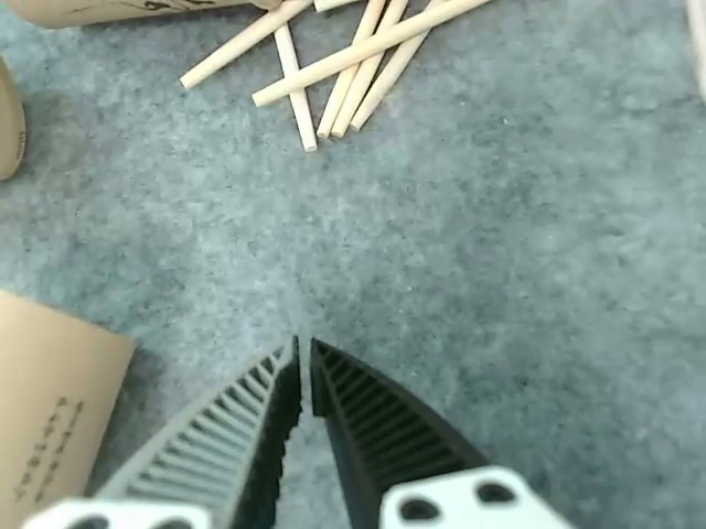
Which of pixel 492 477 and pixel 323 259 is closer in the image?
pixel 492 477

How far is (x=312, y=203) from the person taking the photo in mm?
141

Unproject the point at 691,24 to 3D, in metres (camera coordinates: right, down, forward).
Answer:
(0.094, -0.063, 0.135)

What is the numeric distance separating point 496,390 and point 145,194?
0.113 meters

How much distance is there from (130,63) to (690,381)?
0.589 feet

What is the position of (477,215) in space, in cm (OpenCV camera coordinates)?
(3.6, -1.1, 13.5)

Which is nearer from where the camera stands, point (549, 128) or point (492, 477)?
point (492, 477)

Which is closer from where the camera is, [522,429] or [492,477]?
[492,477]

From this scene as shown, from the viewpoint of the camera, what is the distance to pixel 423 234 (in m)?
0.136

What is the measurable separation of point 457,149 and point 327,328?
0.200ft

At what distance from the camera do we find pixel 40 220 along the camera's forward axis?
0.498ft

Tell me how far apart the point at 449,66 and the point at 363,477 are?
0.112m

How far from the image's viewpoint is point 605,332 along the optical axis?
126mm

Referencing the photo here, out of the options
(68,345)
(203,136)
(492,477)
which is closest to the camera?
(492,477)

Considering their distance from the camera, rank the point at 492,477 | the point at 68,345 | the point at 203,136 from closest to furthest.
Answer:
the point at 492,477 < the point at 68,345 < the point at 203,136

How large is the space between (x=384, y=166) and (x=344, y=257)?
1.10 inches

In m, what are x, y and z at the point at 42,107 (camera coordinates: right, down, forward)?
(-0.095, -0.048, 0.159)

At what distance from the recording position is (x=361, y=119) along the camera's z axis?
0.140 meters

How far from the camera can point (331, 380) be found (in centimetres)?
10.7

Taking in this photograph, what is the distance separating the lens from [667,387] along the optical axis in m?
0.122

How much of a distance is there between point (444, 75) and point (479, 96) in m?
0.012

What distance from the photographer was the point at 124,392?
13.9 cm

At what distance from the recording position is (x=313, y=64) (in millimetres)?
139
